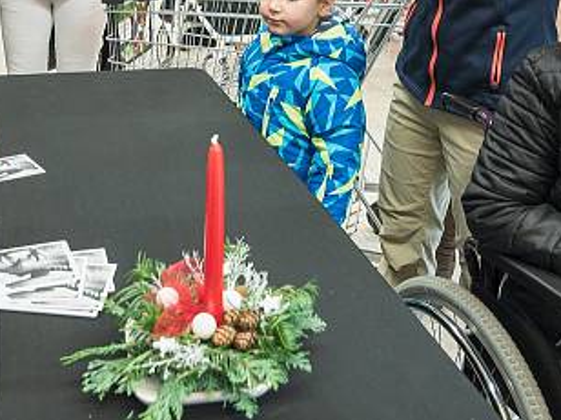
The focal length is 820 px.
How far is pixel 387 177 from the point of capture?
2.24 metres

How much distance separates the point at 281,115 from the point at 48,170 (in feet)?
2.12

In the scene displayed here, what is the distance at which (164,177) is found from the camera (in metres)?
1.57

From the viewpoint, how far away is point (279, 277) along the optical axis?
3.98 ft

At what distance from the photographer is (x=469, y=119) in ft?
6.48

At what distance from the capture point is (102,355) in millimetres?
987

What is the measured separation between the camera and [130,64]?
10.5ft

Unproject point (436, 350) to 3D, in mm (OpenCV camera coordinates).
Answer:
(187, 169, 1090)

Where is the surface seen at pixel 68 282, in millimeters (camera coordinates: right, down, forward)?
(-301, 104, 1157)

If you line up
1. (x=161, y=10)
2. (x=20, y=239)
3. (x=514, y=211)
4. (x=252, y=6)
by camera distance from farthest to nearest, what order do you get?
(x=252, y=6) → (x=161, y=10) → (x=514, y=211) → (x=20, y=239)

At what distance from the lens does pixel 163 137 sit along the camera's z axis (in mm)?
1796

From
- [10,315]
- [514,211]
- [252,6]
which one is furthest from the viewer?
[252,6]

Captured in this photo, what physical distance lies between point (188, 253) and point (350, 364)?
12.7 inches

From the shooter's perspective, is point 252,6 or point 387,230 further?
point 252,6

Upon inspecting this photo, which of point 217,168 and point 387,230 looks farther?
point 387,230

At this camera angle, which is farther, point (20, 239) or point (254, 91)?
point (254, 91)

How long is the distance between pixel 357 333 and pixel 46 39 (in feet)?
8.30

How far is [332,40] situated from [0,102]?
2.79 ft

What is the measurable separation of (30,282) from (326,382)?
1.44 feet

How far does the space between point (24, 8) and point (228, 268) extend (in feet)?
8.05

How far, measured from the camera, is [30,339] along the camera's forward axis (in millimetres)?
1029

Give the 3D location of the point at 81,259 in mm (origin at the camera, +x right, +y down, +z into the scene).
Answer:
(-300, 74, 1224)

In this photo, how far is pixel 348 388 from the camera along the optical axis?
3.26 ft
